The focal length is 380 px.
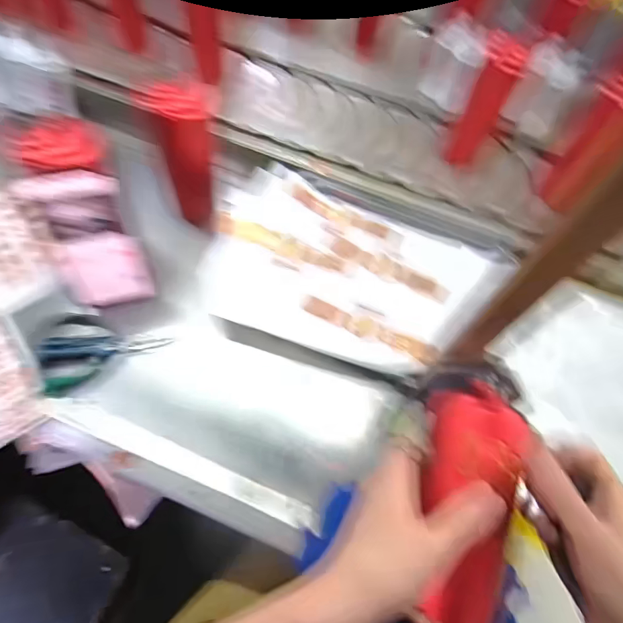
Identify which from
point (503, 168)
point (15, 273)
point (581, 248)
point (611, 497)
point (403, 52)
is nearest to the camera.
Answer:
point (581, 248)

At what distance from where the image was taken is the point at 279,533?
0.37 m

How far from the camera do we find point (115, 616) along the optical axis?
25.21 inches

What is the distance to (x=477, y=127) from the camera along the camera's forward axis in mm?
580

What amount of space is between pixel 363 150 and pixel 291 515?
1.823 ft

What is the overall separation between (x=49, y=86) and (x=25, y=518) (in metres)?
0.74

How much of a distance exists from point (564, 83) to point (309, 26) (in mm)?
491

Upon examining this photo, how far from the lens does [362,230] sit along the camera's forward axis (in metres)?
0.56

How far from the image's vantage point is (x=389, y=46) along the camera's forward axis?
77.9 centimetres

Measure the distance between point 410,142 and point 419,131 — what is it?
0.090ft

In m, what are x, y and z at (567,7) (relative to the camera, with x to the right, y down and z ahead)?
(0.417, -0.496, 0.627)

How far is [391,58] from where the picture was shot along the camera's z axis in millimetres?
788

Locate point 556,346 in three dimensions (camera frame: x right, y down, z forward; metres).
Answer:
(0.297, 0.043, 0.465)

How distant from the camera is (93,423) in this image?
0.40 metres

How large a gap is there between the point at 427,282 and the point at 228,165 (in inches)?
12.45

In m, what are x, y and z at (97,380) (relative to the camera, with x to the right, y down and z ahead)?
(-0.236, 0.076, 0.423)

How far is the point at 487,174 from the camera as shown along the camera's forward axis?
0.61 metres

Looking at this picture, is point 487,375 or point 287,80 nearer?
point 487,375

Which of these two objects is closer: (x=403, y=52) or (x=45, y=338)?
(x=45, y=338)

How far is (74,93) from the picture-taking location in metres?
0.64

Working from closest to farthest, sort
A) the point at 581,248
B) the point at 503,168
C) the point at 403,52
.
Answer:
1. the point at 581,248
2. the point at 503,168
3. the point at 403,52

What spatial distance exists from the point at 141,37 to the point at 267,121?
0.968ft

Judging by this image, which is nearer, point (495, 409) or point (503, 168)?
point (495, 409)
